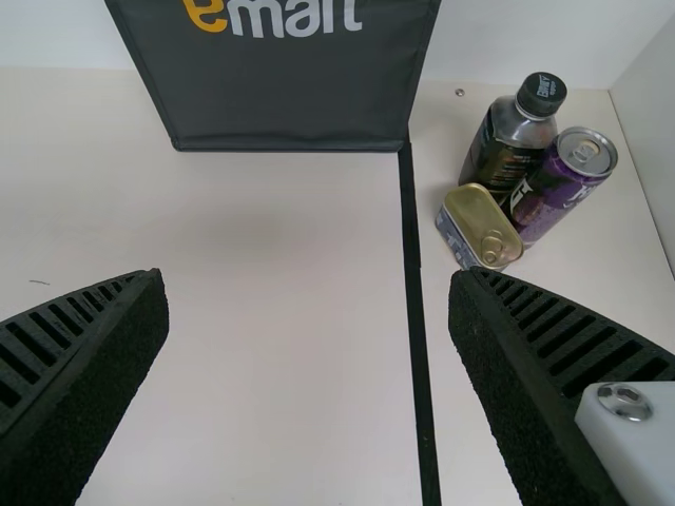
Question: Between the spot at (x=127, y=287) and the spot at (x=462, y=106), what's the distance in centimeters?
Answer: 56.8

Question: What's the range from the camera to the spot at (x=127, y=287) in centimeters?
Answer: 10.1

Question: Which object has the greater depth, the spot at (x=594, y=148) or the spot at (x=439, y=27)?
Answer: spot at (x=439, y=27)

Question: How far does the spot at (x=462, y=106) lie from the point of view of this shot in centimeters?
Answer: 57.8

Question: Estimate depth: the spot at (x=316, y=263). Measure in centimeters.
Answer: 46.7

Question: What's the as-the-crow-flies distance from the spot at (x=316, y=263) to the spot at (x=434, y=388) in centimeters?
Answer: 18.1

